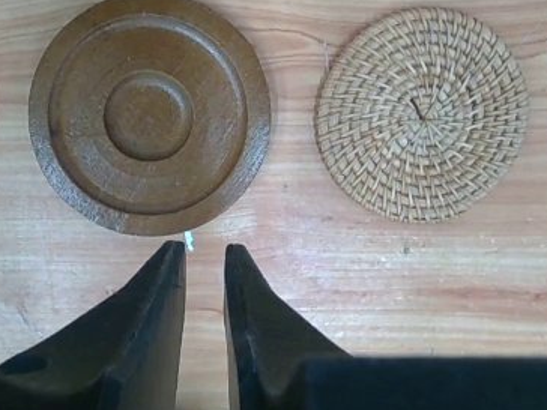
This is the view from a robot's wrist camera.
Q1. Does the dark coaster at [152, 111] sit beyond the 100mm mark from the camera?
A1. Yes.

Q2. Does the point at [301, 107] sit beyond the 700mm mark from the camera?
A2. No.

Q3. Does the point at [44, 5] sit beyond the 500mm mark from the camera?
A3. No.

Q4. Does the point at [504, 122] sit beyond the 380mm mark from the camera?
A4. No.

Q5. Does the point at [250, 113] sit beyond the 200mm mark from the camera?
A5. Yes.

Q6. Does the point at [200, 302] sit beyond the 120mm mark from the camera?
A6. Yes.

